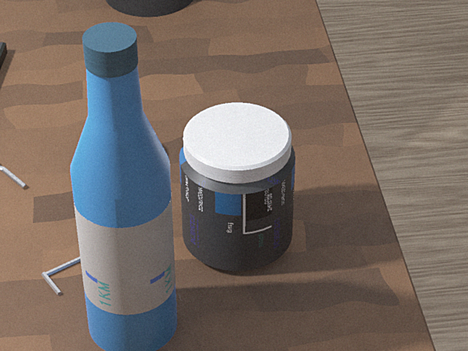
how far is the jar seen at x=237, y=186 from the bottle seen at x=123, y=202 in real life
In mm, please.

115 millimetres.

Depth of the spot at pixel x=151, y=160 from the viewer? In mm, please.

699 millimetres.

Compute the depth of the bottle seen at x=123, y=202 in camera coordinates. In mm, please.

699 millimetres.

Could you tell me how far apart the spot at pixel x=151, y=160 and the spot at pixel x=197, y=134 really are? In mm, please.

114 millimetres.

